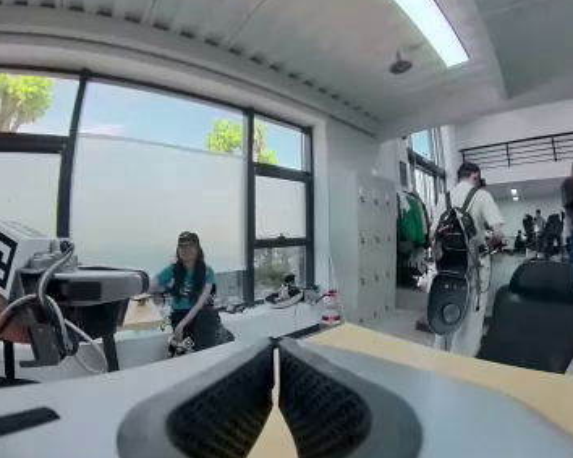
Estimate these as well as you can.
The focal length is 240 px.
Prompt: is the point at (217, 217) behind the point at (86, 128) depth-wise
(Y/N)
Response: Y

Prompt: Camera-to-point at (298, 293) range in feet? Number only.
Response: 8.7

Prompt: Which of the point at (237, 235) and the point at (318, 254) is the camera farther from?
Response: point at (318, 254)

